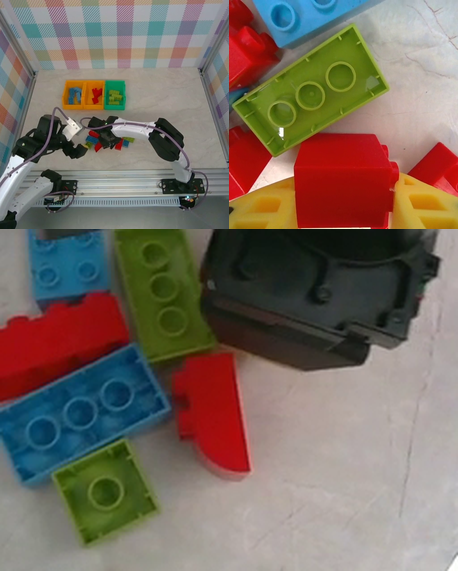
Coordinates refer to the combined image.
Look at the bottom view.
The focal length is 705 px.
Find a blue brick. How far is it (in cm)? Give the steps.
Location: (83, 413)
Endpoints: (5, 451), (157, 379)
Apparent size = sqrt((157 - 5)^2 + (451 - 379)^2) = 168 px
Actual size: about 6.4 cm
Depth = focal length * actual size / apparent size = 705 * 6.4 / 168 = 26.9 cm
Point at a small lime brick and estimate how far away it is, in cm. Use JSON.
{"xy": [104, 489], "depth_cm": 26.9}
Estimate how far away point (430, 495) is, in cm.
29.9
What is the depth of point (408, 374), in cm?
31.4
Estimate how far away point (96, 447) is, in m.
0.269
